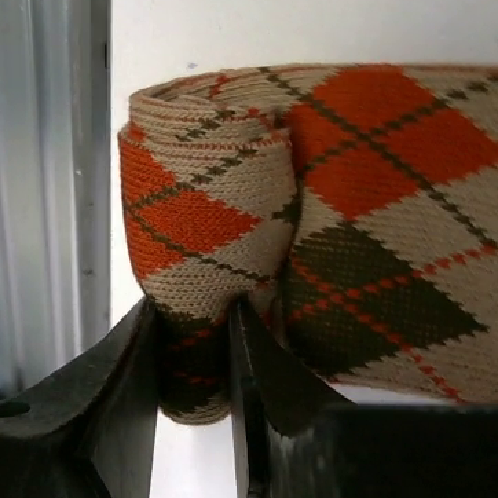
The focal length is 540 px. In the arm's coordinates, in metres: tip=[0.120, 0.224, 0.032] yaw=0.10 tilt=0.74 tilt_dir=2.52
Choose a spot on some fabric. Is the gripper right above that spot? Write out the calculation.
Fabric: pixel (431, 226)
Going straight down, the gripper lands at: (242, 275)
Error right in the picture ≈ 0.054 m
Error up in the picture ≈ 0.032 m
Picture right, in the arm's axes = (cos(yaw), sin(yaw)) = (cos(0.10), sin(0.10)) = (0.995, 0.100)
Picture up, in the arm's axes = (-sin(yaw), cos(yaw)) = (-0.100, 0.995)
Move = error right * picture right + error up * picture up = 0.054 * (0.995, 0.100) + 0.032 * (-0.100, 0.995) = (0.051, 0.037) m
Goal = tip + move = (0.120, 0.224) + (0.051, 0.037) = (0.171, 0.261) m
Length of the move = sqrt(0.051^2 + 0.037^2) = 0.063 m
Lined up (within 0.02 m)? 0.063 >= 0.02, so no
